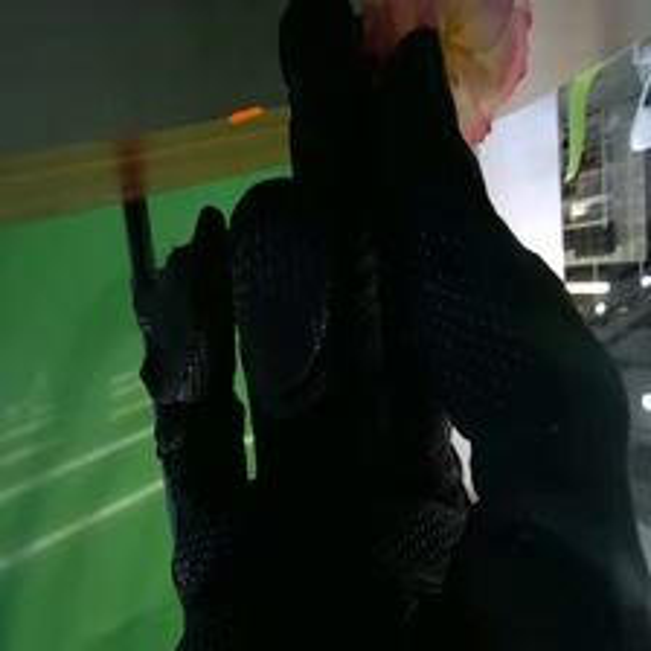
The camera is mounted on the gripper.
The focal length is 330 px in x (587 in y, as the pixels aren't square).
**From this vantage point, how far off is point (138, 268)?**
Point (138, 268) sits about 32.3 cm away.

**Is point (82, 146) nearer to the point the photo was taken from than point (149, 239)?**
yep

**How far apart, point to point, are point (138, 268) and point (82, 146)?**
Just about 14.4 cm.

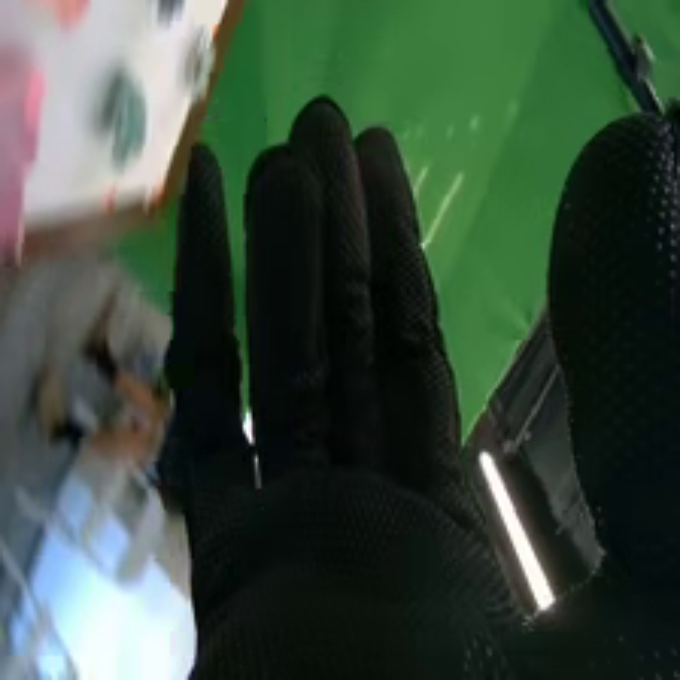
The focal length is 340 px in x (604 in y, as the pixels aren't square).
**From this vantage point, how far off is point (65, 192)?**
Point (65, 192) sits about 28.9 cm away.

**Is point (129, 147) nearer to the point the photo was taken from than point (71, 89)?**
nope

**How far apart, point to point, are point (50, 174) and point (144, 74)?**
Just about 9.4 cm.

